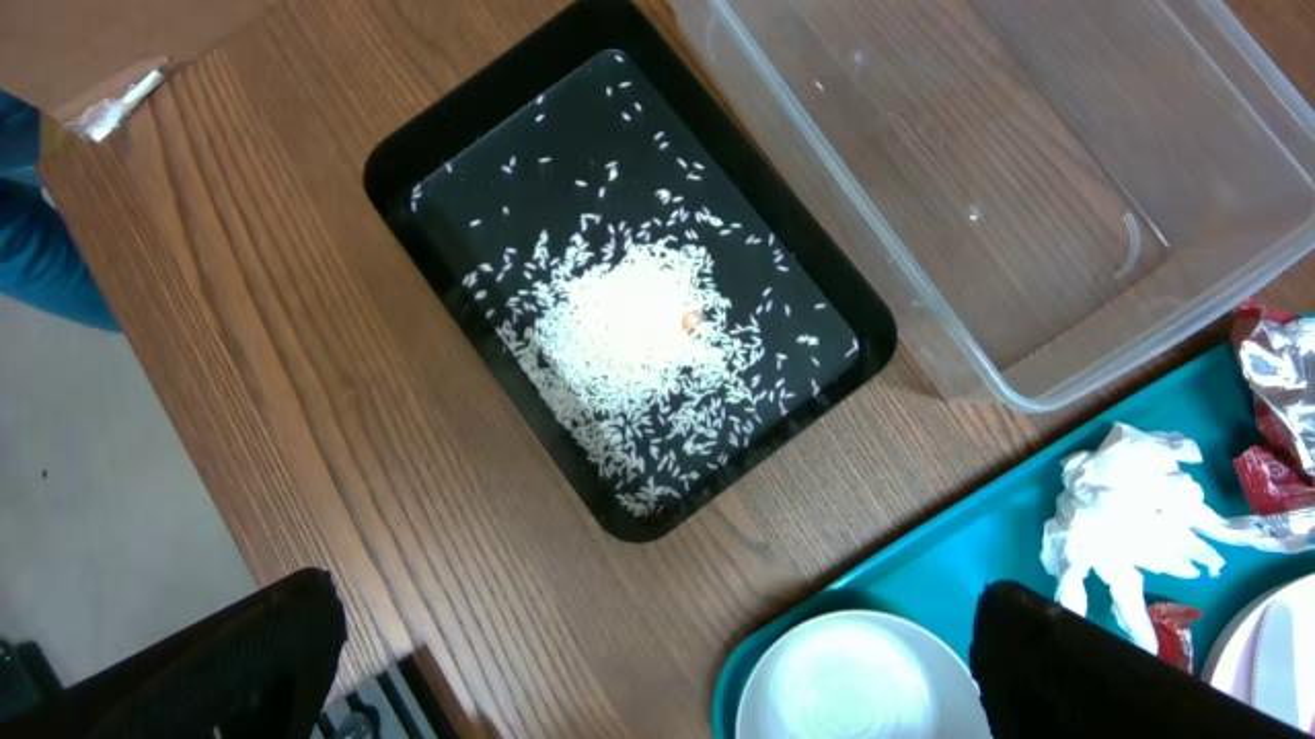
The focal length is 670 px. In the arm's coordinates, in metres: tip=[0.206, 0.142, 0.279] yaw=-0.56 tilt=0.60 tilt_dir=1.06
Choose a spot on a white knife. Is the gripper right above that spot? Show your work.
White knife: at (1276, 649)
Going straight down, the gripper lands at: (675, 502)
Error right in the image ≈ 0.308 m
Error up in the image ≈ -0.071 m
Image right, in the arm's axes = (cos(yaw), sin(yaw)) = (cos(-0.56), sin(-0.56)) = (0.847, -0.531)
Image up, in the arm's axes = (-sin(yaw), cos(yaw)) = (0.531, 0.847)
Move = error right × image right + error up × image up = 0.308 × (0.847, -0.531) + (-0.071) × (0.531, 0.847) = (0.223, -0.224) m
Target = tip + move = (0.206, 0.142) + (0.223, -0.224) = (0.429, -0.082) m
Distance to move = √(0.223² + (-0.224)²) = 0.316 m
Lined up (within 0.02 m)? 0.316 ≥ 0.02, so no
